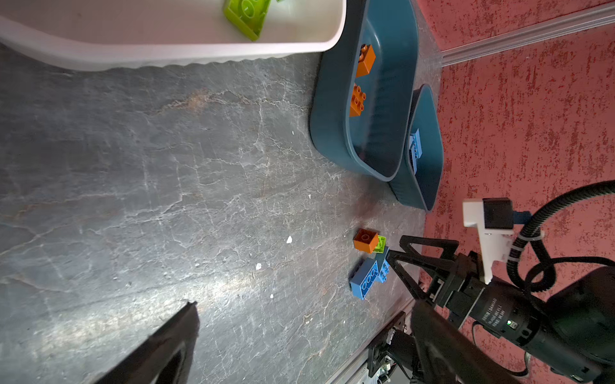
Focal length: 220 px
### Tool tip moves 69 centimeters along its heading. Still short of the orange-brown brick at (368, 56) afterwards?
no

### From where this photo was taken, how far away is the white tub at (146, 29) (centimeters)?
14.7 centimeters

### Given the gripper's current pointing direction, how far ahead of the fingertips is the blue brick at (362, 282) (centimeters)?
20.0 centimeters

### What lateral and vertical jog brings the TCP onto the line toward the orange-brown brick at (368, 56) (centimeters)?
right: 9.1 centimeters, up: 10.9 centimeters

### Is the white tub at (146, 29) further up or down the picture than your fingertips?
up

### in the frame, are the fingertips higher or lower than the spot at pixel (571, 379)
higher

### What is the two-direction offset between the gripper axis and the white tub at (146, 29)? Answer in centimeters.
left: 10.6 centimeters, up: 11.4 centimeters

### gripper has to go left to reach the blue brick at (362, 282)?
no

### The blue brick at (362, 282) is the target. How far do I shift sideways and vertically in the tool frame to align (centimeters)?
right: 9.9 centimeters, down: 20.5 centimeters

